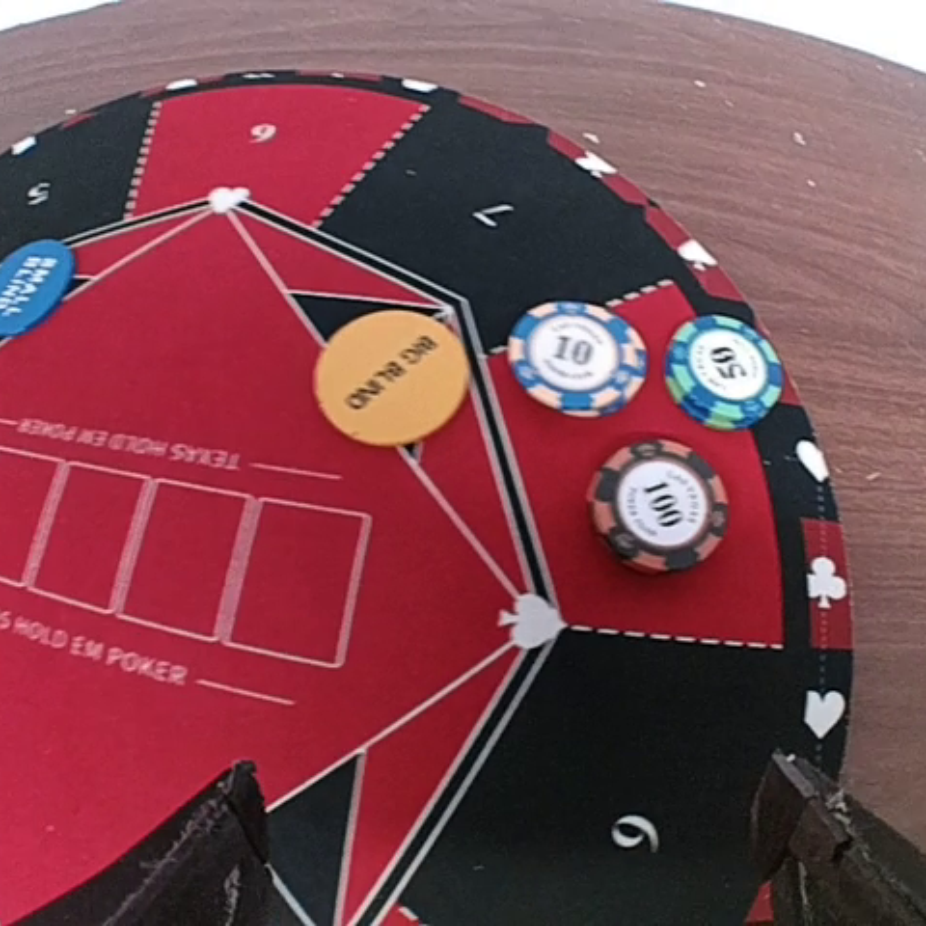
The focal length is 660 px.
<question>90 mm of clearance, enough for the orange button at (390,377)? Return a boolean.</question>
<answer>True</answer>
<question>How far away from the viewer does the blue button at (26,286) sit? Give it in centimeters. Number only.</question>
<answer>21.2</answer>
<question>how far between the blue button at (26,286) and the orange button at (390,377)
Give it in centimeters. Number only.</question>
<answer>16.7</answer>
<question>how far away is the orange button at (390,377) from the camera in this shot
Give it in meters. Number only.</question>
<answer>0.203</answer>
